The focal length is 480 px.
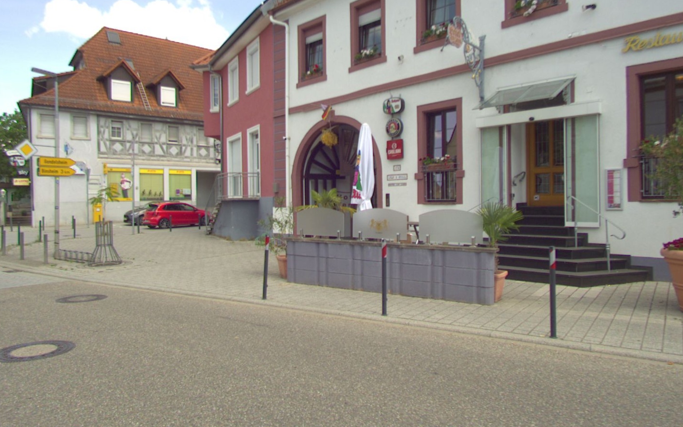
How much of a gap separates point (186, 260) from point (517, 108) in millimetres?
8735

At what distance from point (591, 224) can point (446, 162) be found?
337cm

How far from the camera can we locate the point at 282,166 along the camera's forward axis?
1594 centimetres

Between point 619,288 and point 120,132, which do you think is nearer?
point 619,288

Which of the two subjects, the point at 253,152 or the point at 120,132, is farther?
the point at 120,132

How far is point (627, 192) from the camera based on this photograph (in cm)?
929

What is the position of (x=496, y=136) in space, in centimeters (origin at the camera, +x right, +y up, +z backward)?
(347, 170, -1097)

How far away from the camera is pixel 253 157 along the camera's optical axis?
734 inches

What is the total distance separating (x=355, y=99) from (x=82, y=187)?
23.8m

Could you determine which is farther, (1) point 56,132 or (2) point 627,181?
(1) point 56,132

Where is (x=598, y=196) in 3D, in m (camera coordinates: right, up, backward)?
(5.01, 0.33, -9.66)

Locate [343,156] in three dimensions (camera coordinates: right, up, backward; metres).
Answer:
(0.05, 1.68, -14.49)

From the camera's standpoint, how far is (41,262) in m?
12.5

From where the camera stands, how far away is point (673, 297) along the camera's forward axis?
737 cm

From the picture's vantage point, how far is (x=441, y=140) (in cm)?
1197

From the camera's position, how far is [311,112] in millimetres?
14962

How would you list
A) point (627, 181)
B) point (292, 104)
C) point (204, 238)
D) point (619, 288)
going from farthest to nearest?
1. point (204, 238)
2. point (292, 104)
3. point (627, 181)
4. point (619, 288)

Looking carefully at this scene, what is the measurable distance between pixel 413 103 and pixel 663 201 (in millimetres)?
5813

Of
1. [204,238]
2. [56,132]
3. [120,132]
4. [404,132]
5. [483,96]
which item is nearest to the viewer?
[483,96]

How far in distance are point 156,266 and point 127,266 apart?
741mm

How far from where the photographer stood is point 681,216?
28.7 ft

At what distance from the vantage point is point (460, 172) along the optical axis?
43.2ft

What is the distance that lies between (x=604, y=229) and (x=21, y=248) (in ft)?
55.8
